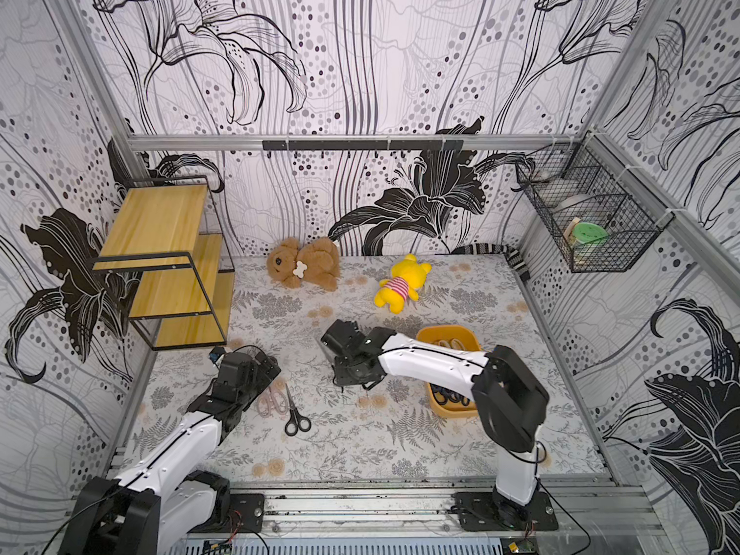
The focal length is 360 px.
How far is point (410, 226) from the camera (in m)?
1.18
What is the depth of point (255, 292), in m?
1.15
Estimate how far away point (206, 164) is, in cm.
100.0
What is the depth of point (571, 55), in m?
0.81
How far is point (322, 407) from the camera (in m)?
0.91
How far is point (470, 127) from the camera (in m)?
0.94
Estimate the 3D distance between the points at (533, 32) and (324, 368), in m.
0.92
